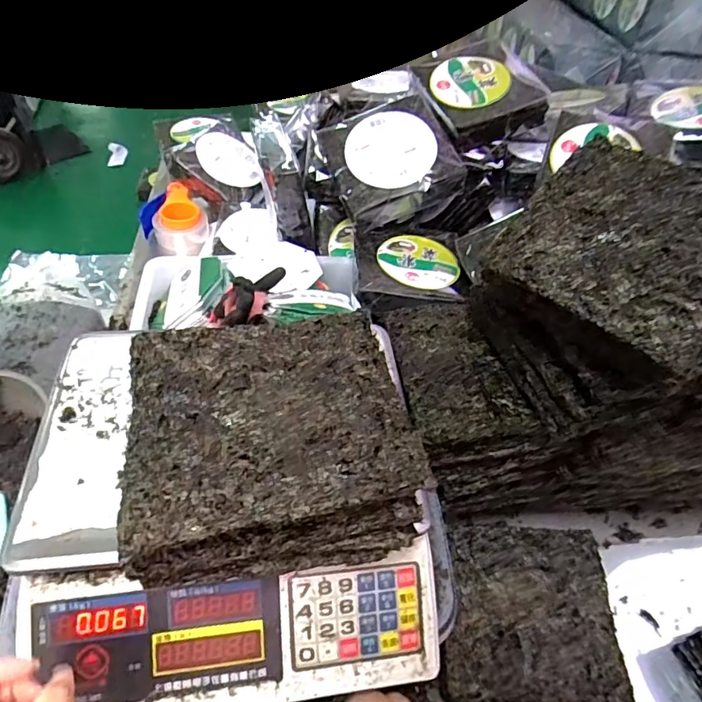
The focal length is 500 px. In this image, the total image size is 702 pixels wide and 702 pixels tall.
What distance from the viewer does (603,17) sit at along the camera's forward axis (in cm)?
197.7

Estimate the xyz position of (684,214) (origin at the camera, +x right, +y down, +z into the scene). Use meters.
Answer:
(0.295, -0.121, 0.439)

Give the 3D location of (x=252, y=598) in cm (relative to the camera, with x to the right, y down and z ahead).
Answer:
(-8.0, 20.0, 40.2)

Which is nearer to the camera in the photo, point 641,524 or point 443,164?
point 641,524

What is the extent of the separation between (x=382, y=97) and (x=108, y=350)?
31.86 inches

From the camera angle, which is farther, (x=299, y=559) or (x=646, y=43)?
(x=646, y=43)

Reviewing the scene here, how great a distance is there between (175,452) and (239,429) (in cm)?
4.5

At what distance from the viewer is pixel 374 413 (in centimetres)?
37.5

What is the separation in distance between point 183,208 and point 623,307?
90.6 cm

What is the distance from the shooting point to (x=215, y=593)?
397mm

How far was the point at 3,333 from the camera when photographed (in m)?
0.78

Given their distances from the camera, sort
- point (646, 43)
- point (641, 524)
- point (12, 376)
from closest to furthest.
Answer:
point (12, 376) → point (641, 524) → point (646, 43)

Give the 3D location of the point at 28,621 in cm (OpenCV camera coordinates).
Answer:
(-24.2, 20.3, 37.3)

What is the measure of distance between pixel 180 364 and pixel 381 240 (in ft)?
1.82

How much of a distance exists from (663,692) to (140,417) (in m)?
0.72

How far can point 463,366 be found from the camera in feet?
1.88

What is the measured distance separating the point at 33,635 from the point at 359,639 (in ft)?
0.81

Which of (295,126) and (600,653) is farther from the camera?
(295,126)

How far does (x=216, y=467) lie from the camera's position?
332mm

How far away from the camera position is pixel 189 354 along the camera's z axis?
1.323 ft

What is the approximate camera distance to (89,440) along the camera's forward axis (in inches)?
16.78

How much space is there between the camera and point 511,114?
0.88m

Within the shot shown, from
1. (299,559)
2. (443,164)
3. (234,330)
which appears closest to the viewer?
(299,559)
